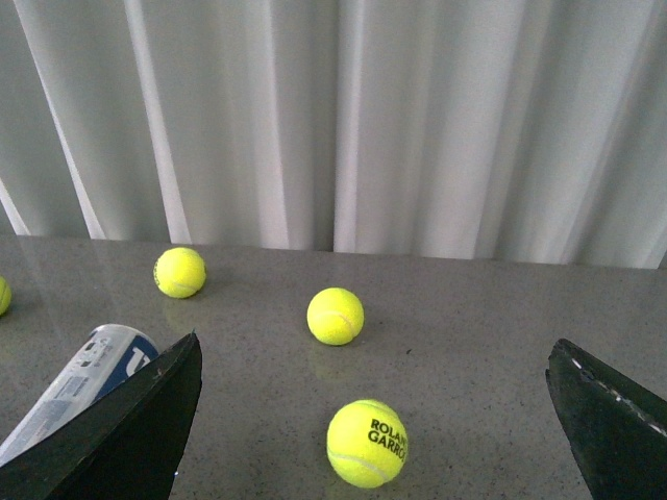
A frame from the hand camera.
Laterally, the can at (98, 356) lies away from the gripper tips by 19.0 cm left.
In the wrist view, the vertical jog that puts the tool tip in line with the yellow ball at (367, 436) is 21.8 cm down.
According to the wrist camera, the can at (98, 356) sits relative to the claw's center line at 15.7 cm down.
The side-to-side move that centers the gripper on the yellow ball at (367, 436) is 1.8 cm right.
The along-axis distance from the fingertips to the can at (98, 356) works out to 15.9 cm.
